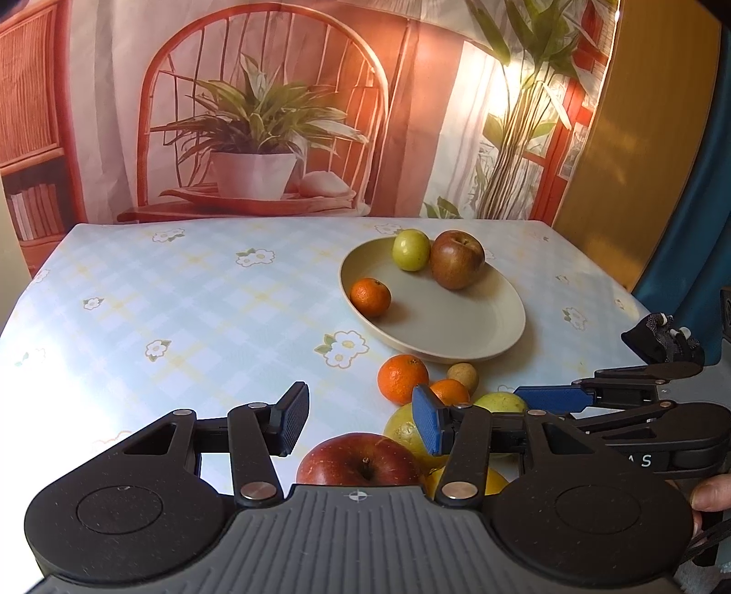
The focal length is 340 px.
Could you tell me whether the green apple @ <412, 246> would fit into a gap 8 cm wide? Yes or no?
Yes.
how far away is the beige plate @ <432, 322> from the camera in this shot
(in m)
0.329 m.
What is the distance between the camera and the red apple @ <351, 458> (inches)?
6.2 in.
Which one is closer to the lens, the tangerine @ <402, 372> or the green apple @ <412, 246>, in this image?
The tangerine.
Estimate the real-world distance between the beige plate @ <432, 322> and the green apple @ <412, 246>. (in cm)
9.1 cm.
